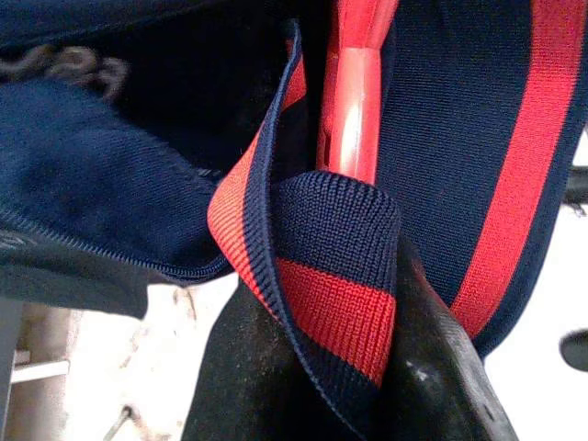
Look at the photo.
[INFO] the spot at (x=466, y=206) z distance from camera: 0.110 meters.
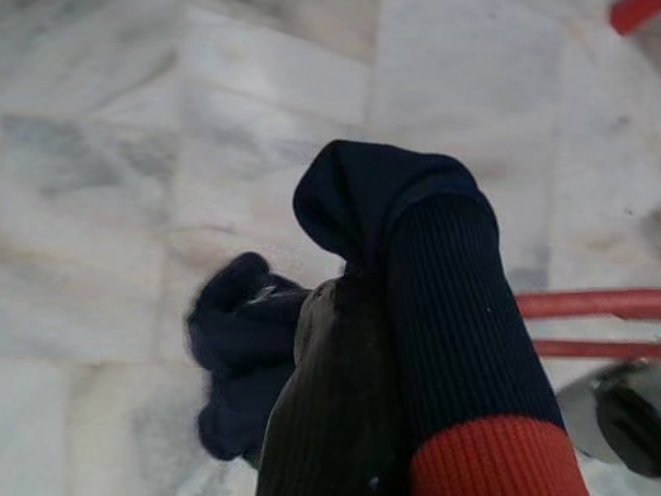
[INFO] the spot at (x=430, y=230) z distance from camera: 0.070 meters.
